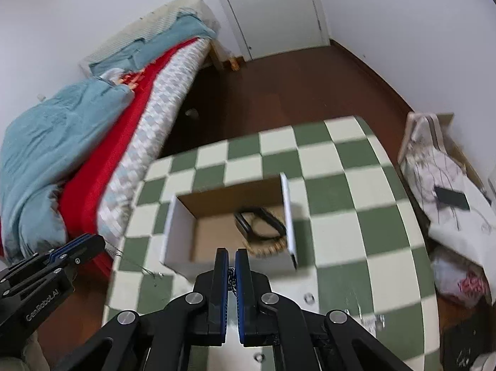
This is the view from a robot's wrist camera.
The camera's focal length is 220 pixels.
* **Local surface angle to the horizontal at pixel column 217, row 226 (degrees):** 2°
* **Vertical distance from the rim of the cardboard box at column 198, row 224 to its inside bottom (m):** 0.07 m
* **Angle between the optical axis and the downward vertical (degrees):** 42°
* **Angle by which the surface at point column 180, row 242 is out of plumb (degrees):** 1°
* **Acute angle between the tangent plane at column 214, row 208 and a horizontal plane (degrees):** 85°
